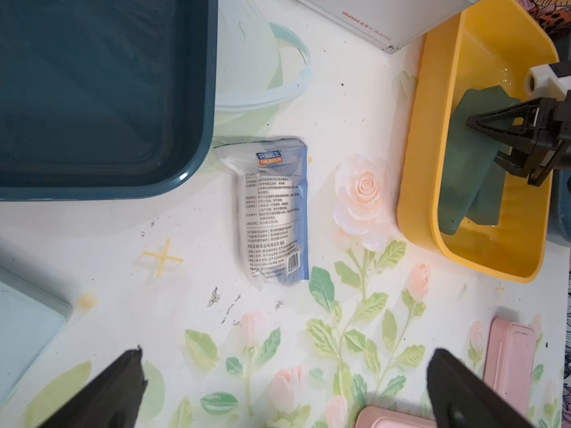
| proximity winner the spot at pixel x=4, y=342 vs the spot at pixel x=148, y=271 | spot at pixel x=4, y=342 |
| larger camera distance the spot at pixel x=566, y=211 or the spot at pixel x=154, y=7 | spot at pixel x=566, y=211 |
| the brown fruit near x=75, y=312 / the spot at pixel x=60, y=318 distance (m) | not in this picture |
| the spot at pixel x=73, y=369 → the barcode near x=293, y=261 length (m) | 0.196 |
